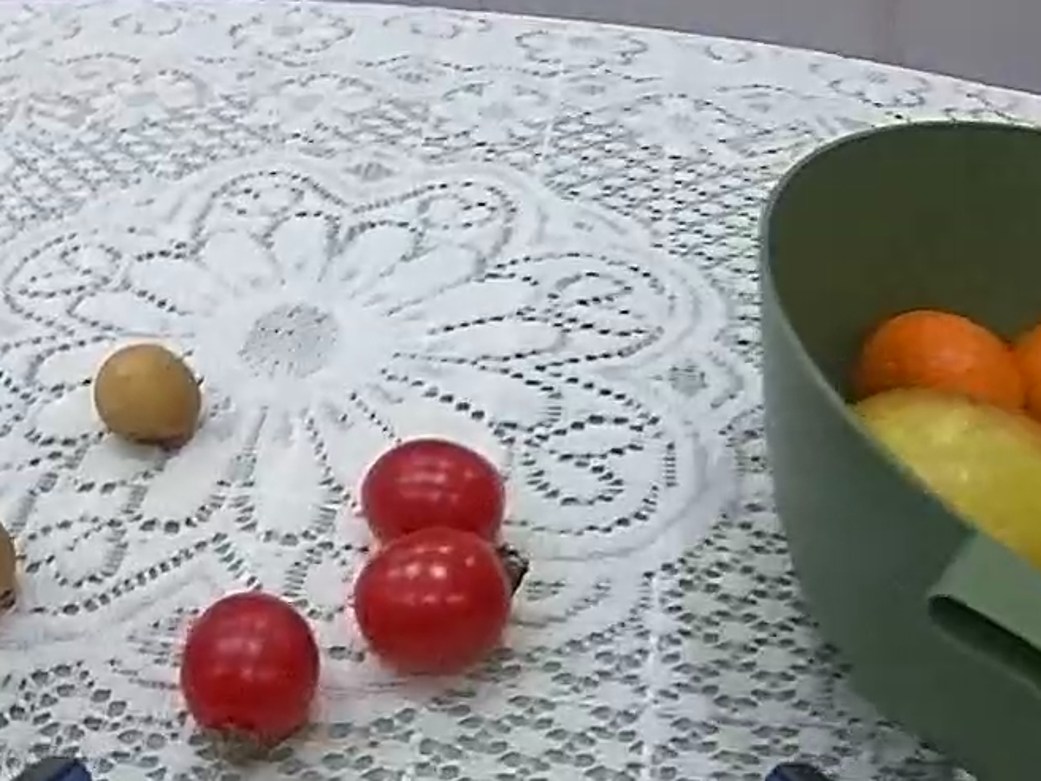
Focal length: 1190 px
Horizontal centring requires the green bowl seen at (x=864, y=547) to move toward the left.
In this photo, the way the bright red cherry tomato seen at (x=249, y=655) must go, left or right, to reach the green bowl seen at (x=864, y=547) is right.
